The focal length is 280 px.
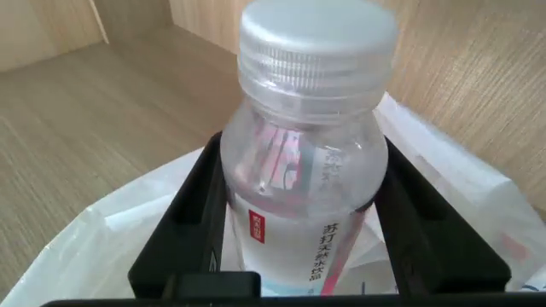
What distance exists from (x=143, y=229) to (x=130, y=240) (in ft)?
0.034

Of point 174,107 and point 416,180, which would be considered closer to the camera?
point 416,180

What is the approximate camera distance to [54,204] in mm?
301

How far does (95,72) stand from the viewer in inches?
19.51

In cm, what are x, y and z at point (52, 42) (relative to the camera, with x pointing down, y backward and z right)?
(-18.6, -45.6, -36.5)

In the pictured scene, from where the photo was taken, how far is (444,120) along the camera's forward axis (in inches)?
13.44

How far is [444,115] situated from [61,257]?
39.3 cm

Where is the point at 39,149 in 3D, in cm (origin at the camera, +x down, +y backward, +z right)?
(-0.5, -35.7, -30.2)

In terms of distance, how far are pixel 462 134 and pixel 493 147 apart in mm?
34

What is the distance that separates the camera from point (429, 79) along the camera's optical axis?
1.075 feet

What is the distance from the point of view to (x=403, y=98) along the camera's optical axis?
35.8 cm

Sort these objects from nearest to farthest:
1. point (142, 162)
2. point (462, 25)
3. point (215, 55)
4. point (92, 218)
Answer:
point (92, 218), point (462, 25), point (142, 162), point (215, 55)

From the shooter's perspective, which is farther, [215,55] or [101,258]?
[215,55]

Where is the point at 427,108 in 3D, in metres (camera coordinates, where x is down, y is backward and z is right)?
(-0.056, -0.346, 0.197)

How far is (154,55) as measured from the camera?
55.3 centimetres

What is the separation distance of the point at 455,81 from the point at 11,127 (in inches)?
22.82

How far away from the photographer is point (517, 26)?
256mm

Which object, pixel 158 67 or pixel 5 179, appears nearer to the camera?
pixel 5 179

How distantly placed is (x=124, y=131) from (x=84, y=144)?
0.051 metres

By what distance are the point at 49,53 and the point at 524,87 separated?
2.178 ft

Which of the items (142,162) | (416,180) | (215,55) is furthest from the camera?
(215,55)

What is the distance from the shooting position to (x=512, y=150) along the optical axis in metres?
0.311

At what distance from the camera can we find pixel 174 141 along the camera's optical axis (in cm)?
37.7
